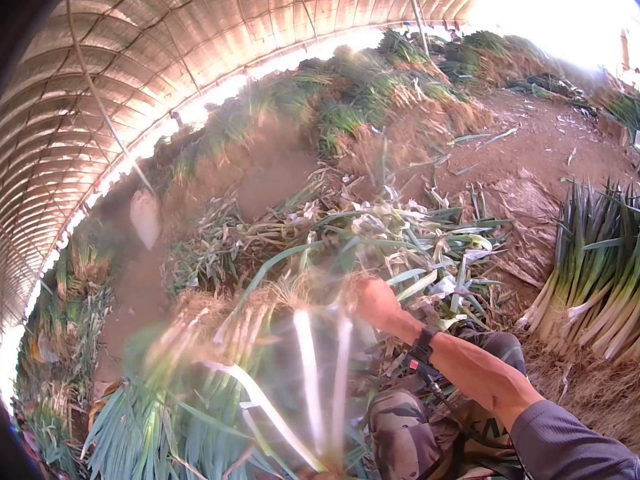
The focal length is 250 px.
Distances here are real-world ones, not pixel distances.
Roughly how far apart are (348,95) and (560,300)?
1.967 metres

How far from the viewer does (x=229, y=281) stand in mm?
1378

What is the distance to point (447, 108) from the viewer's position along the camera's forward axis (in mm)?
1490

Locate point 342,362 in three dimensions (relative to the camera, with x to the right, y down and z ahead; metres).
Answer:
(0.036, 0.214, 0.394)

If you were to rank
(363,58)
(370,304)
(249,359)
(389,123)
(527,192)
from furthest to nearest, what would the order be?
(363,58) → (389,123) → (527,192) → (249,359) → (370,304)

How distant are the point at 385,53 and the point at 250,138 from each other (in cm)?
164.5

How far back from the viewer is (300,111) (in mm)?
2077

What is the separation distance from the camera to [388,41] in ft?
6.247

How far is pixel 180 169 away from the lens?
229.1 centimetres

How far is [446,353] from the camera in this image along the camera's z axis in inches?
11.35

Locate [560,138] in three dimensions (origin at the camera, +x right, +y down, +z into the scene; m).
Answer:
(1.675, -0.766, 0.994)

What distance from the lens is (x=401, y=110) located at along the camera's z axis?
1.472 meters

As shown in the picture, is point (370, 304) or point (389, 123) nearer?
point (370, 304)

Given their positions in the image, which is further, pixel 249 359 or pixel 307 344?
pixel 249 359

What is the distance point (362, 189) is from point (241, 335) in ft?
3.638

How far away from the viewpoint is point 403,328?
1.198ft

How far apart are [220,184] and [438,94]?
206.8 centimetres

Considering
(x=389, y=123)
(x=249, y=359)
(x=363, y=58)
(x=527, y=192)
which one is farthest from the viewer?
(x=363, y=58)

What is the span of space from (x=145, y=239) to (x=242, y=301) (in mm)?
1984

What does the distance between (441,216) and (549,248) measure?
0.572 meters

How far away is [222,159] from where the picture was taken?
7.251 ft

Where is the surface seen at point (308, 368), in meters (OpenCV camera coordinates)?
(-0.020, 0.190, 0.332)
